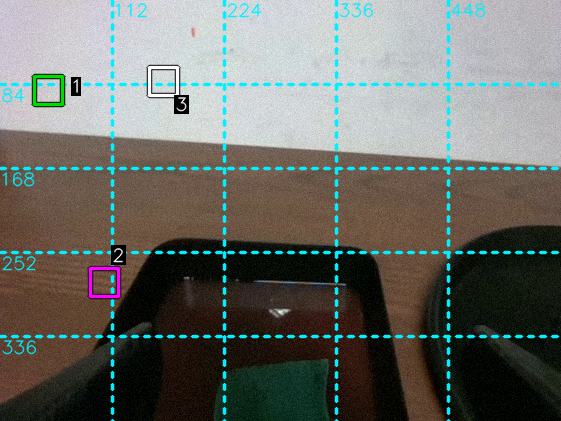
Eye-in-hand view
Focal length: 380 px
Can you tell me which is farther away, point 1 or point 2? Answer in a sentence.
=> Point 1 is further.
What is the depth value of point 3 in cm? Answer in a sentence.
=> I'd say 57 cm.
